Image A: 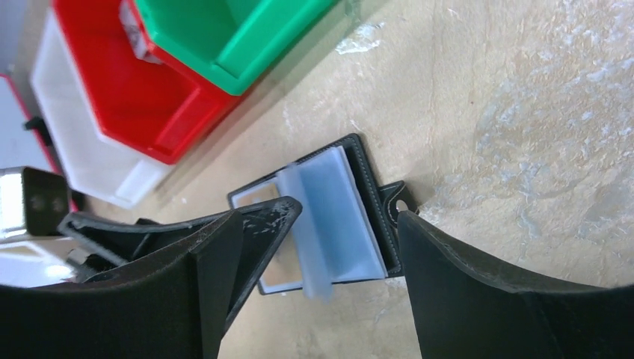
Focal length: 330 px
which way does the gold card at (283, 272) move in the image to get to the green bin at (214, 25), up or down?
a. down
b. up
b
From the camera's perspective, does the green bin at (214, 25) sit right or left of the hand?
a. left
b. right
a
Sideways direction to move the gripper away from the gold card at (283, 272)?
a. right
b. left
a
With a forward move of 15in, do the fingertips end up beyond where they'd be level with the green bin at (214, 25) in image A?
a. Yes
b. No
a
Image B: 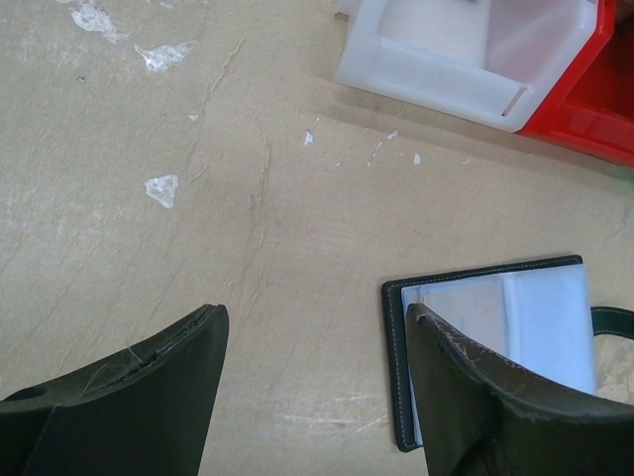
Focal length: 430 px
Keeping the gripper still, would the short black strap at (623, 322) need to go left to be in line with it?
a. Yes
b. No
a
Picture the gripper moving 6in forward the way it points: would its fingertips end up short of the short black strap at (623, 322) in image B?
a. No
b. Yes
a
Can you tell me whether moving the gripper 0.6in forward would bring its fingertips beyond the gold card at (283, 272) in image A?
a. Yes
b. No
b
